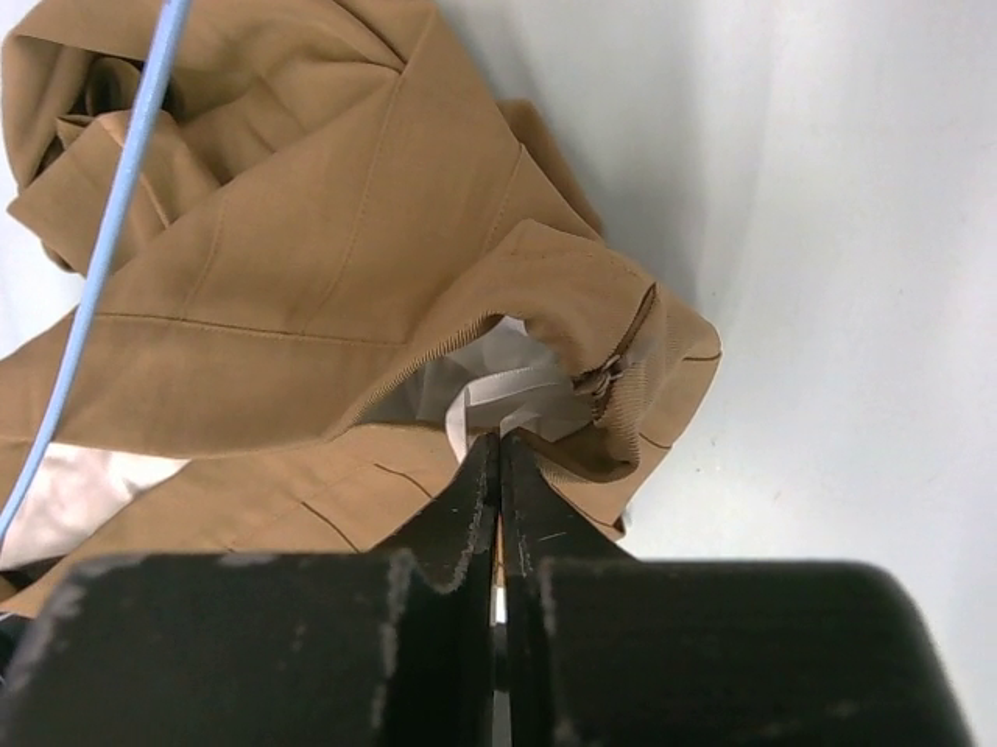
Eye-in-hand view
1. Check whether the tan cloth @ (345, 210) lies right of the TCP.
Nope
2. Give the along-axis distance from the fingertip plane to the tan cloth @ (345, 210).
Approx. 88 millimetres.
